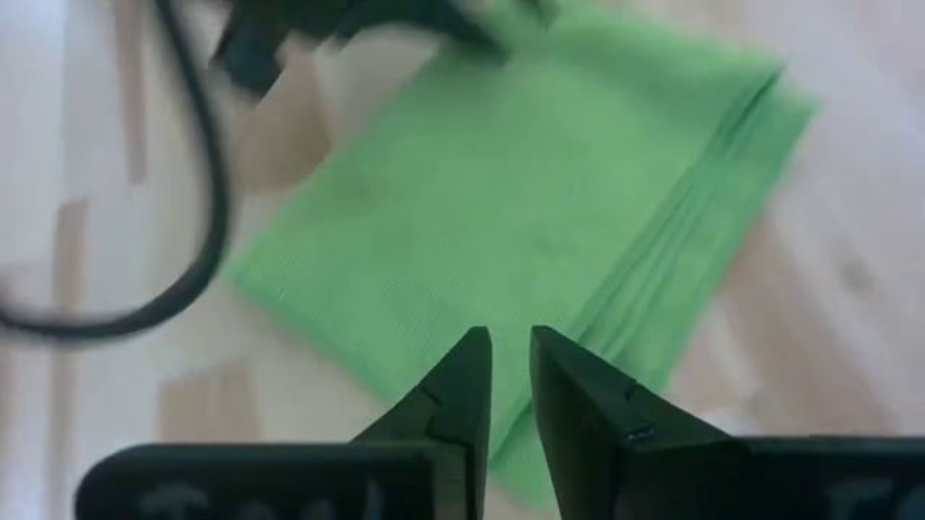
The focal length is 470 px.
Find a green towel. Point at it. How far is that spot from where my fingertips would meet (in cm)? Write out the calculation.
Where the fingertips would meet: at (508, 342), depth ≈ 10.9 cm
Green towel: at (541, 195), depth ≈ 19.6 cm
Ahead = object depth - fingertip depth = 19.6 - 10.9 = 8.7 cm
Right of the fingertips ≈ 2.2 cm
Down from the fingertips ≈ -4.6 cm
Distance = √(ahead² + right² + down²) = √(8.7² + 2.2² + (-4.6)²) = 10.1 cm
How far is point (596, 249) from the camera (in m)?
0.187
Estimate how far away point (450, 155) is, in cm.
20.7
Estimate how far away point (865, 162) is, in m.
0.200
